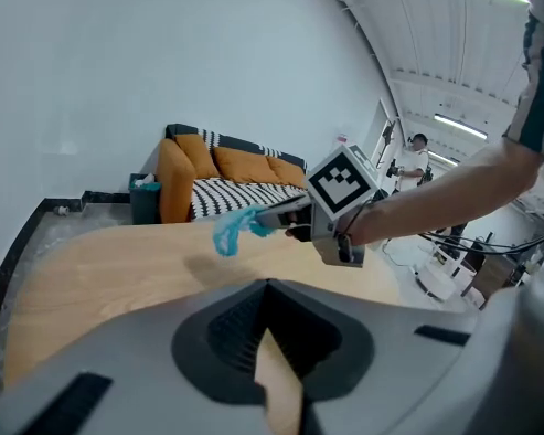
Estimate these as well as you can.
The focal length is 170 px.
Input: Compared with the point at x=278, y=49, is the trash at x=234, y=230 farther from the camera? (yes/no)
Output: No
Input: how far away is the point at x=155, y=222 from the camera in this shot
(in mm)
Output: 881 mm or so.
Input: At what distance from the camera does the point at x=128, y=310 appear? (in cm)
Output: Looks like 17.9 cm.
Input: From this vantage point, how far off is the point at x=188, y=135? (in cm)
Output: Around 94.3 cm.
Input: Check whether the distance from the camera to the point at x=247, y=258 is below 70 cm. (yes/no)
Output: Yes
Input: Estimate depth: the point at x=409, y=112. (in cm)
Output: Roughly 309.4 cm.
